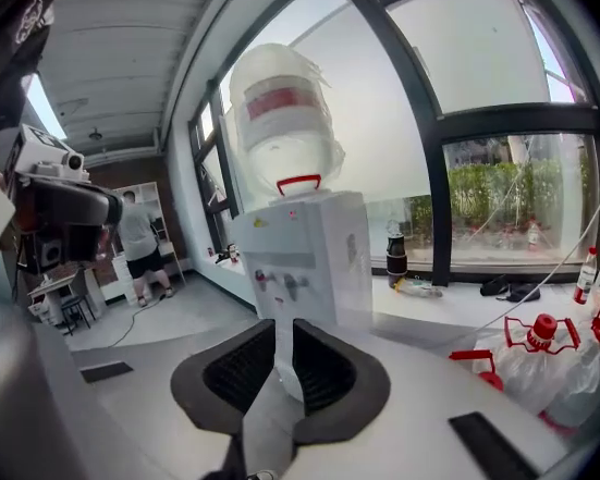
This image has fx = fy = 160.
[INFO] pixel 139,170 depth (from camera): 2141 mm
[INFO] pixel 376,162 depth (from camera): 759 mm
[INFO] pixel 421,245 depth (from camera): 733 mm
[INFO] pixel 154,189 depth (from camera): 2301 mm
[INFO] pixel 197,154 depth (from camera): 2061 mm
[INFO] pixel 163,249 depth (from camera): 2163 mm
